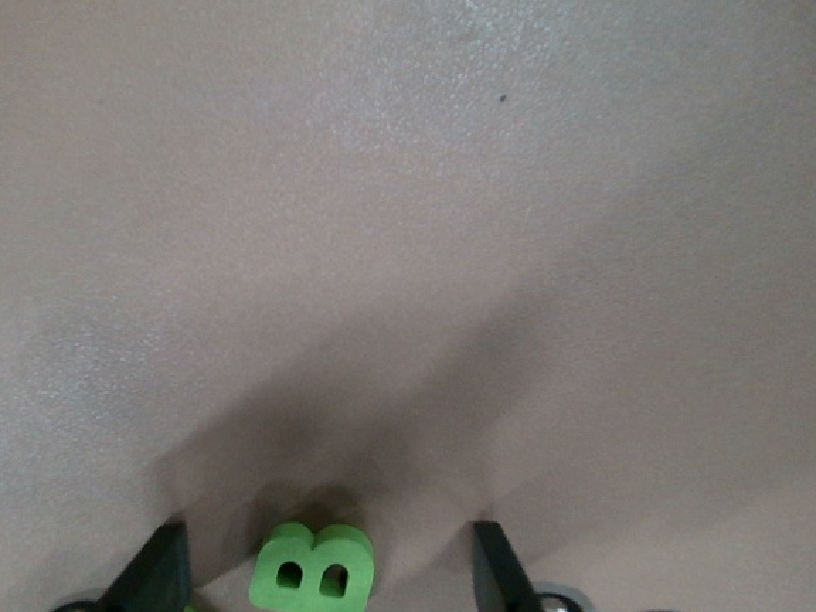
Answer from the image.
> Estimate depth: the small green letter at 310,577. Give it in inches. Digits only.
5.6
